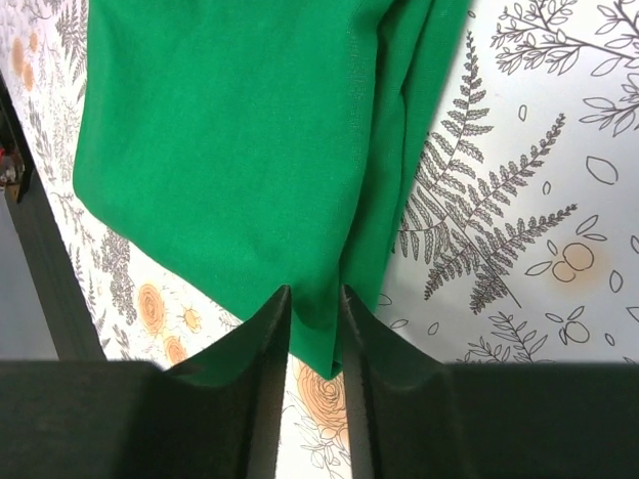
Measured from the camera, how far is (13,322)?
0.56 m

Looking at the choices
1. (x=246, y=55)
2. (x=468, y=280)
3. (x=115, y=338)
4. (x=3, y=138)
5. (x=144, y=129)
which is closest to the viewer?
(x=468, y=280)

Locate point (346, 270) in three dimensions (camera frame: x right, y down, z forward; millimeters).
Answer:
(11, 13, 163)

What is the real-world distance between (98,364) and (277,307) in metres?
0.09

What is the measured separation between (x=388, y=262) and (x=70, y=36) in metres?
0.36

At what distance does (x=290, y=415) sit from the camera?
216 mm

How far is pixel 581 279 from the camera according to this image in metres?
0.12

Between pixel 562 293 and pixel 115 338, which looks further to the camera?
pixel 115 338

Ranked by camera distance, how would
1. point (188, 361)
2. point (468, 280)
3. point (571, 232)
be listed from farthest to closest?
point (468, 280) → point (571, 232) → point (188, 361)

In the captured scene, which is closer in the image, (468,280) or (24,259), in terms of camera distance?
(468,280)

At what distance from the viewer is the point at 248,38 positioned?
0.18 metres

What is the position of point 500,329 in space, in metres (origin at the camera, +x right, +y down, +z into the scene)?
(0.064, 0.032, 0.142)

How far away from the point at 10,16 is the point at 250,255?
0.47 m

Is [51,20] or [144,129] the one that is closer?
[144,129]

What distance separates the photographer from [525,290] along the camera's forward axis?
13.5 centimetres

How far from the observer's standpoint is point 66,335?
430 mm

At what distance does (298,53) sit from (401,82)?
46 millimetres

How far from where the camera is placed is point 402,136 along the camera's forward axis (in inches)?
5.94

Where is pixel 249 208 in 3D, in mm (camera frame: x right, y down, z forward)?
(-33, -15, 189)

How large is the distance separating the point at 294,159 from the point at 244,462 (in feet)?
0.41

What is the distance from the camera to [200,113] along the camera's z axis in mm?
206

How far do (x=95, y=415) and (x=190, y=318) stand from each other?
0.822 ft

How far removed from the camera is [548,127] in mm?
127
